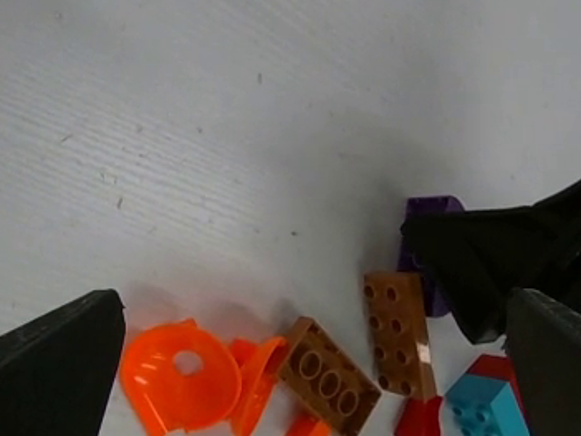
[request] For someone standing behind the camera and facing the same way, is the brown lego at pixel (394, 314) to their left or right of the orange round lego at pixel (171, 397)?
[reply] right
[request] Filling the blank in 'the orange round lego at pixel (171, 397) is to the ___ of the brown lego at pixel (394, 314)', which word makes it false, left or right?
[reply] right
